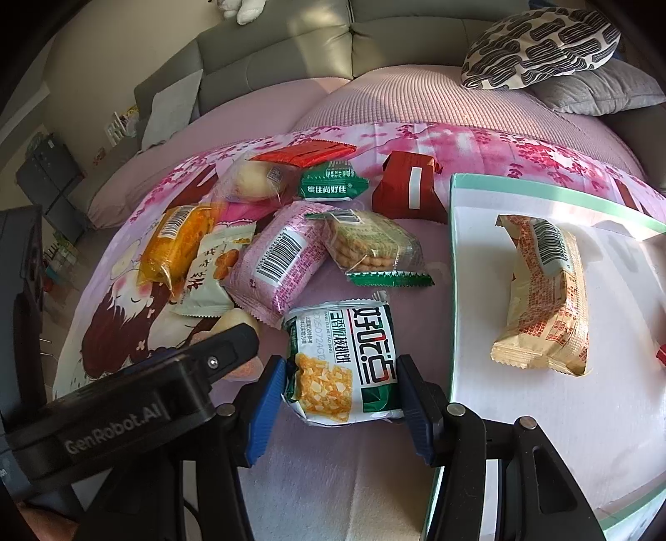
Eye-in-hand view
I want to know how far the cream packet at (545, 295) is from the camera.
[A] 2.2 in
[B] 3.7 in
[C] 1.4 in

B

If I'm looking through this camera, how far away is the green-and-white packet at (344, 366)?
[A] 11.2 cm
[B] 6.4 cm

A

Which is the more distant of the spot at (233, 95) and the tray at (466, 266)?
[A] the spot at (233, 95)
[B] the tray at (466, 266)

A

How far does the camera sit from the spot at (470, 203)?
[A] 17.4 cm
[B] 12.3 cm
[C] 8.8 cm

A

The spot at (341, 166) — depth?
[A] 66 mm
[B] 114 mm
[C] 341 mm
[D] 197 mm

D

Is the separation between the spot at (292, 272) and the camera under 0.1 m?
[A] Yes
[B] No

B

